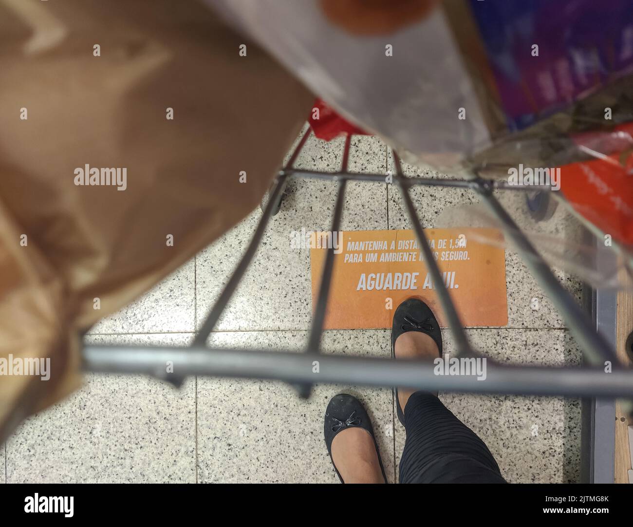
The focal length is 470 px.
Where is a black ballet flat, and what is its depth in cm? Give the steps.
Pixel: (413, 322)
Edge pixels: (402, 425), (419, 299)
Span in pixels = √((419 - 402)² + (425 - 299)²) = 127 px
Real span ≈ 25.5 cm
Distance = focal length × real span / span in pixels = 470 × 25.5 / 127 = 94.4 cm
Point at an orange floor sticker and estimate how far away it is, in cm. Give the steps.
Pixel: (407, 276)
Edge pixels: (312, 272), (504, 280)
Span in pixels = √((504 - 312)² + (280 - 272)²) = 192 px
Real span ≈ 37.9 cm
Distance = focal length × real span / span in pixels = 470 × 37.9 / 192 = 92.8 cm
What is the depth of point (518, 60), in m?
0.33
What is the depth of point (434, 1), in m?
0.29
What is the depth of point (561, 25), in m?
0.32
